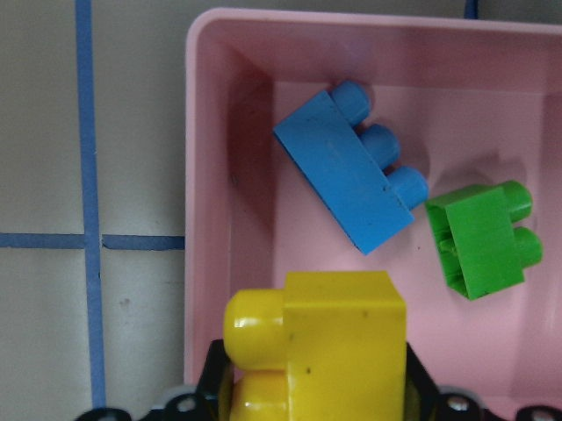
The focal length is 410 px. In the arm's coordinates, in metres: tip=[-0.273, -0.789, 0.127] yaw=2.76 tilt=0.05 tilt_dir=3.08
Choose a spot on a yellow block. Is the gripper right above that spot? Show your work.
Yellow block: at (338, 342)
Spot straight below the gripper: (314, 357)
Gap right in the picture ≈ 0.003 m
Gap up in the picture ≈ 0.022 m
Picture right, in the arm's axes = (cos(yaw), sin(yaw)) = (cos(2.76), sin(2.76)) = (-0.928, 0.372)
Picture up, in the arm's axes = (-sin(yaw), cos(yaw)) = (-0.372, -0.928)
Move = gap right * picture right + gap up * picture up = 0.003 * (-0.928, 0.372) + 0.022 * (-0.372, -0.928) = (-0.011, -0.019) m
New position = tip + move = (-0.273, -0.789) + (-0.011, -0.019) = (-0.284, -0.808) m
Length of the move = sqrt((-0.011)^2 + (-0.019)^2) = 0.022 m
Lined up (within 0.02 m)? 0.022 >= 0.02, so no
